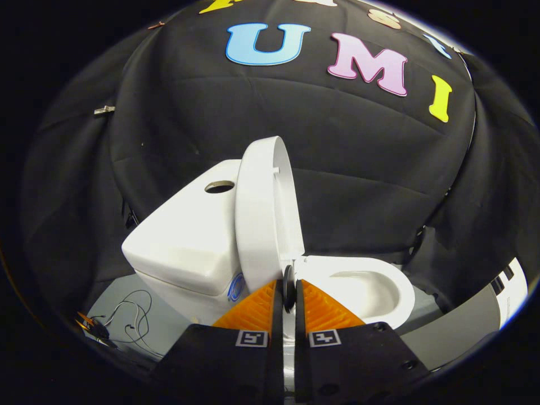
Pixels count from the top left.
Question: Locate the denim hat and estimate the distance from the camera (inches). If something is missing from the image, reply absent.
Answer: absent

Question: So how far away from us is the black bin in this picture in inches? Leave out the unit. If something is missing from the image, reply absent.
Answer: absent

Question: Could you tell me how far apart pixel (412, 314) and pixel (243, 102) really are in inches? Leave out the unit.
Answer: 61.0

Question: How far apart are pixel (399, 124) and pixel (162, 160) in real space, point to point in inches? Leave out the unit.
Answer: 45.6

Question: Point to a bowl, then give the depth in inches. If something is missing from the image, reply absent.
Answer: (369, 289), 20.5 inches

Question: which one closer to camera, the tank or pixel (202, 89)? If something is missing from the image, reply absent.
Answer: tank

